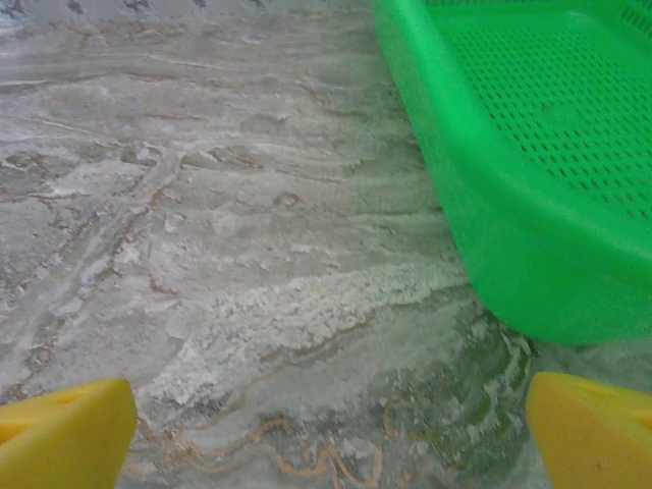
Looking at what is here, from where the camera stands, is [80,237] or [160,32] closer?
[80,237]

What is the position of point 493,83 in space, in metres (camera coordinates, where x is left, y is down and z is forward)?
(-0.120, -0.117, 0.284)

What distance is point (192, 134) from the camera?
10.37 inches

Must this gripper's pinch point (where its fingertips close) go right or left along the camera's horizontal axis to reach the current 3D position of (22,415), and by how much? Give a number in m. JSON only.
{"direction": "left", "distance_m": 0.058}

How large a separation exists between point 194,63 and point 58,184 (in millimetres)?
153

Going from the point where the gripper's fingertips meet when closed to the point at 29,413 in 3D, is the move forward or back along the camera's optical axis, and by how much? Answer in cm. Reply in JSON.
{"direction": "back", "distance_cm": 1.9}

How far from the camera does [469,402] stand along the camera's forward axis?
152 millimetres

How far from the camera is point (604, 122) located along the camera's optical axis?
0.831 feet

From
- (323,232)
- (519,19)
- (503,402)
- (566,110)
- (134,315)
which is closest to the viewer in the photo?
(503,402)

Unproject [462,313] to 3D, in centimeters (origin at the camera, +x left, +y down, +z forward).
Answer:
(-6.0, 3.0, 17.6)

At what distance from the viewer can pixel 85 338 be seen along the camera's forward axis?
17.2 cm

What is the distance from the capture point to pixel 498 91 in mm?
277

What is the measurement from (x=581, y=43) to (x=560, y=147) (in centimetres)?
15.0

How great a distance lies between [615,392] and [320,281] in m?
0.13

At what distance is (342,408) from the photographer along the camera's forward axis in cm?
15.2

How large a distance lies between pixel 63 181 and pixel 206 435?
0.596ft

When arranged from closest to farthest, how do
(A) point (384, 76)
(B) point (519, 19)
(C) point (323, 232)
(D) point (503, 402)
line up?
(D) point (503, 402) → (C) point (323, 232) → (A) point (384, 76) → (B) point (519, 19)

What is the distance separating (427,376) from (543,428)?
7.1 centimetres

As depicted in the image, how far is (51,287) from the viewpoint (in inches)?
7.44

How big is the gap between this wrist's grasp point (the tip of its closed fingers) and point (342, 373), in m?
0.07

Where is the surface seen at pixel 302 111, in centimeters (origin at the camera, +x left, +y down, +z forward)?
(1.8, -9.4, 27.8)

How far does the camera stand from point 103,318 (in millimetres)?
178

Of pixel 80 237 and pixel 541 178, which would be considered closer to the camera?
pixel 541 178

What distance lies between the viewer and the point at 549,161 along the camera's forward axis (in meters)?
0.23

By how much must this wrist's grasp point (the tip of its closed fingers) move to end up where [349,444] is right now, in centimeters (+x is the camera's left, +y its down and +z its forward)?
(-0.7, 3.7, 5.0)

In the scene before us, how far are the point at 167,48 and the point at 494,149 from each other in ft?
1.12

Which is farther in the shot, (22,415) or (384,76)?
(384,76)
